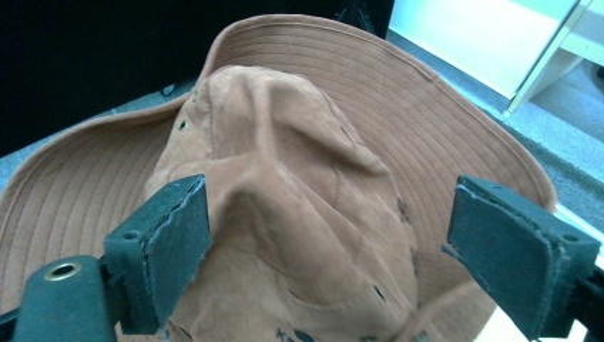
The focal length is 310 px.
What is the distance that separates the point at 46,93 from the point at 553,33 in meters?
1.79

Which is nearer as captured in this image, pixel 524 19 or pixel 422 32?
pixel 524 19

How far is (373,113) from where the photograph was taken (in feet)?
0.94

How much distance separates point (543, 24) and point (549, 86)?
0.53m

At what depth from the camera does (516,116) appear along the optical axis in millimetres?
1389

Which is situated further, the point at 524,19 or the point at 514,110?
the point at 514,110

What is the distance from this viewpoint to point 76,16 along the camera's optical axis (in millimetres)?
950

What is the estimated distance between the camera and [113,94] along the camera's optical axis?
1207 mm

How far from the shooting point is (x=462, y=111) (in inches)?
9.94

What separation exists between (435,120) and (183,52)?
4.025 feet

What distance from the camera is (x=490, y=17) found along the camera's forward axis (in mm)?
1218

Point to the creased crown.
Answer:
[285,214]

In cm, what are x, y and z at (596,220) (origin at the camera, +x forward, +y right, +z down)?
(108.7, 104.0, 17.5)

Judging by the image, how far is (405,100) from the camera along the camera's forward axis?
27.6 centimetres

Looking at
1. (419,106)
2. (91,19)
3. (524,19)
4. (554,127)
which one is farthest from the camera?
(554,127)

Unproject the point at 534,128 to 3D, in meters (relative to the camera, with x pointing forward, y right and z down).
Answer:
(1.341, 1.019, -0.182)

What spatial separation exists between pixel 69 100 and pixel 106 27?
312 mm

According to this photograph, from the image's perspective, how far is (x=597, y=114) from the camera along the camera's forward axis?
4.517 ft
